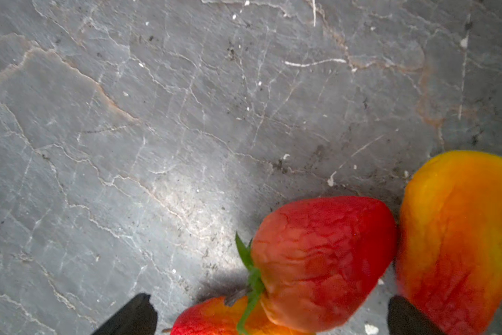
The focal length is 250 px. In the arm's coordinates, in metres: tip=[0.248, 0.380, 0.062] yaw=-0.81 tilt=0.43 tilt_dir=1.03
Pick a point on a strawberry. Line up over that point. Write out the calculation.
Strawberry: at (322, 265)
Spot straight below the gripper: (274, 287)
Gap right in the picture ≈ 0.020 m
Gap up in the picture ≈ 0.010 m
Picture right, in the arm's axes = (cos(yaw), sin(yaw)) = (cos(-0.81), sin(-0.81)) = (0.689, -0.724)
Picture up, in the arm's axes = (-sin(yaw), cos(yaw)) = (0.724, 0.689)
Move = gap right · picture right + gap up · picture up = 0.020 · (0.689, -0.724) + 0.010 · (0.724, 0.689) = (0.021, -0.008) m
Goal = tip + move = (0.248, 0.380) + (0.021, -0.008) = (0.269, 0.372) m
Length of the move = √(0.021² + (-0.008)²) = 0.022 m
Lined up already (within 0.02 m)? 0.022 ≥ 0.02, so no
